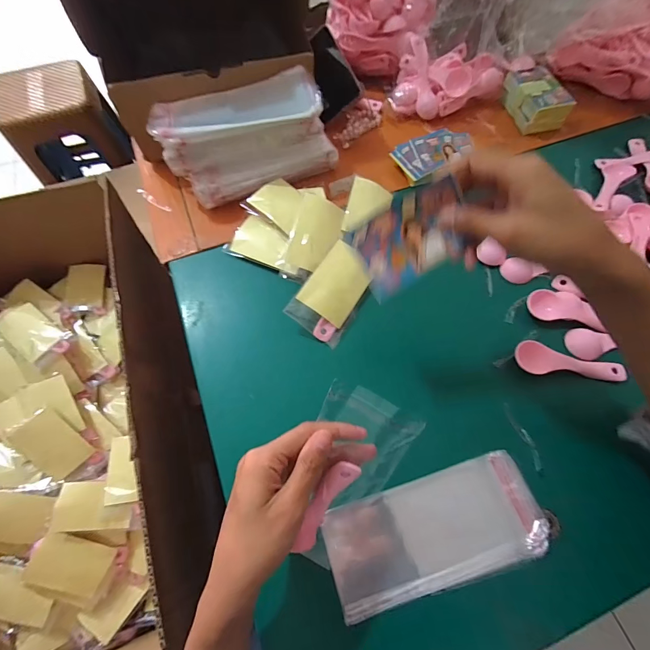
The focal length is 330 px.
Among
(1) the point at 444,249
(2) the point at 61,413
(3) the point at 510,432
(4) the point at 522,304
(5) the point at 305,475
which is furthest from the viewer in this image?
(2) the point at 61,413

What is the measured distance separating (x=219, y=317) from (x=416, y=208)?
24.4 cm

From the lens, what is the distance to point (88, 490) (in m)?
0.465

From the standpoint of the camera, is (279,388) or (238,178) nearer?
(279,388)

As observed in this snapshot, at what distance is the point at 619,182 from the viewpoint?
1.464 ft

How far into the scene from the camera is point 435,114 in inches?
20.09

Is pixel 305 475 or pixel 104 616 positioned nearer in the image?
pixel 305 475

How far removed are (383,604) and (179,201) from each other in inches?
19.78

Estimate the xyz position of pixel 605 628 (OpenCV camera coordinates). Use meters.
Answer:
(0.744, 0.803, 0.878)

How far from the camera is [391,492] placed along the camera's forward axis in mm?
318

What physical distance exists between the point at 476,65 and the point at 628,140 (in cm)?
26.1

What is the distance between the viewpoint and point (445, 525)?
0.995ft

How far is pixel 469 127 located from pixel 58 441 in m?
0.782

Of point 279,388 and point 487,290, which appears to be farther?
point 487,290

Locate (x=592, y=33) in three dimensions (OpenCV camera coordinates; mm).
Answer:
(412, -448, 510)

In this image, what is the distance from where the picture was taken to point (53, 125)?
3.393ft

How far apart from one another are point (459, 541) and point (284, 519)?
0.188 m

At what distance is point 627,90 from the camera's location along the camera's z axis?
20.58 inches

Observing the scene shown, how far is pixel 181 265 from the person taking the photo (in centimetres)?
41.3

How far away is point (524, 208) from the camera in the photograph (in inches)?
8.39

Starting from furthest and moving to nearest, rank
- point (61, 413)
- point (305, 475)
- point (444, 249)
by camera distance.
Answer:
point (61, 413) → point (444, 249) → point (305, 475)

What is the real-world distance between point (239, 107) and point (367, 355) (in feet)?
1.099

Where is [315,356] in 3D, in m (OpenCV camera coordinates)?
(-0.010, 0.035, 0.365)
